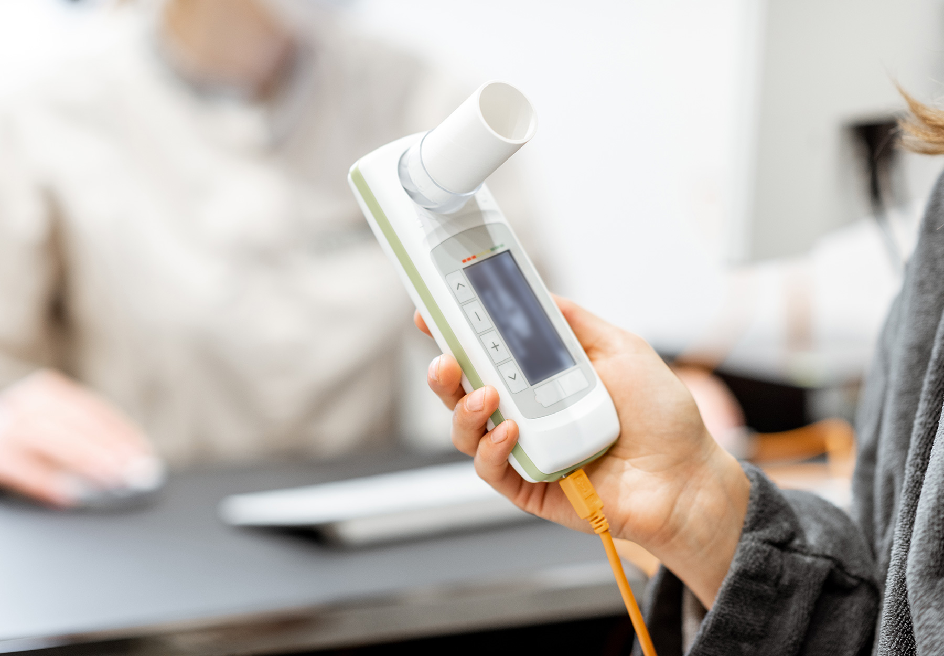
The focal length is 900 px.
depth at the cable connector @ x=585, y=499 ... 39 centimetres
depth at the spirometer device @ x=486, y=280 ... 39 centimetres
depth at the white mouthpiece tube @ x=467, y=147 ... 35 centimetres
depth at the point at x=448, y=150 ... 35 centimetres
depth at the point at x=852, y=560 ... 40 centimetres
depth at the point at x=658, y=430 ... 40 centimetres
